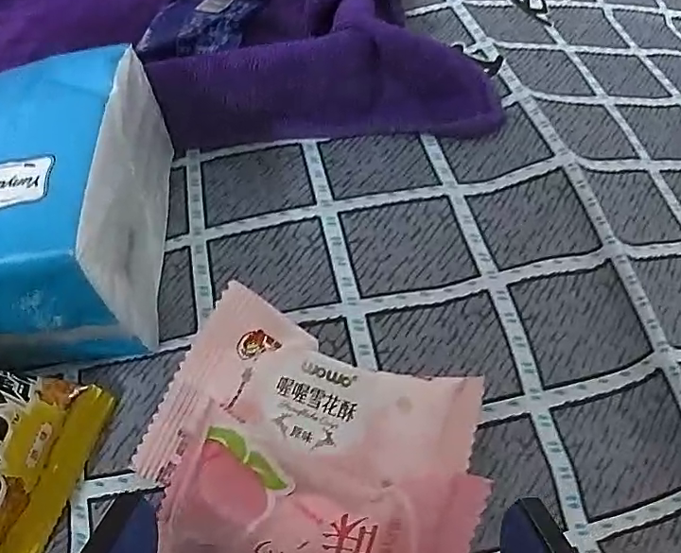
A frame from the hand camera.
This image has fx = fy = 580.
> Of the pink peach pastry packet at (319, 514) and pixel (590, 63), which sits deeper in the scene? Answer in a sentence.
That would be pixel (590, 63).
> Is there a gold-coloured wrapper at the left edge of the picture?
Yes, there is.
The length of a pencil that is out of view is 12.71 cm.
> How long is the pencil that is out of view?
12.71 cm
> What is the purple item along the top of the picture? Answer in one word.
Cloth
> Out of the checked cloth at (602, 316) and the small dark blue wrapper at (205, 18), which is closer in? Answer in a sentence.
It looks like the checked cloth is nearer.
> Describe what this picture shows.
Pink snack packets with Chinese writing lie on a grey checked cloth, near a yellow wrapper, a blue and white pack and a purple fabric item.
